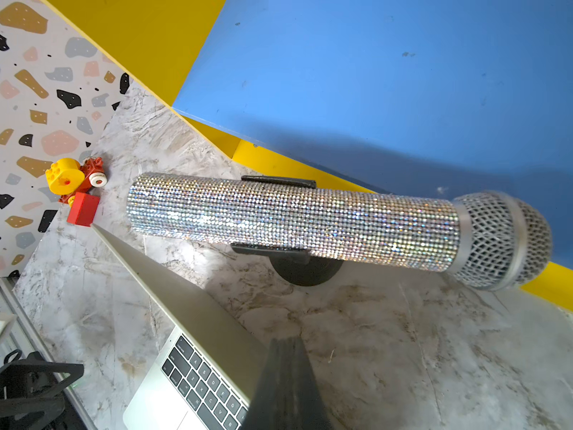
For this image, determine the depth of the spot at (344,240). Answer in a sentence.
The camera is separated from the spot at (344,240) by 129 millimetres.
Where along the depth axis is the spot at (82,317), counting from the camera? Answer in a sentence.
The camera sees the spot at (82,317) at a depth of 443 millimetres.
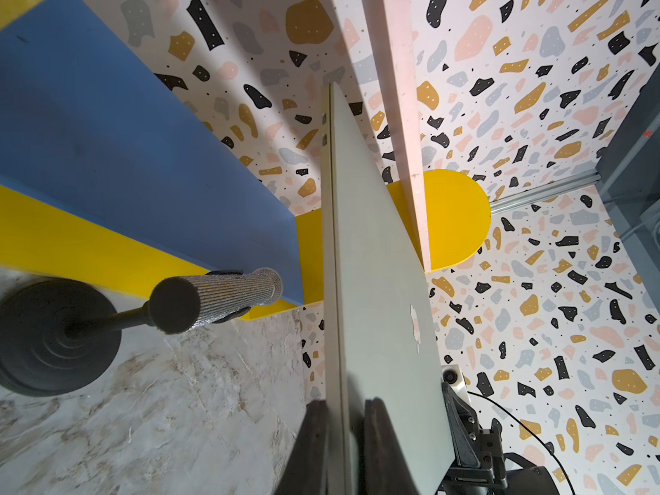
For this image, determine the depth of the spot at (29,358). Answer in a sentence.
The camera is separated from the spot at (29,358) by 275 millimetres.
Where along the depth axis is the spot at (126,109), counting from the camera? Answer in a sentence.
The camera sees the spot at (126,109) at a depth of 298 millimetres.
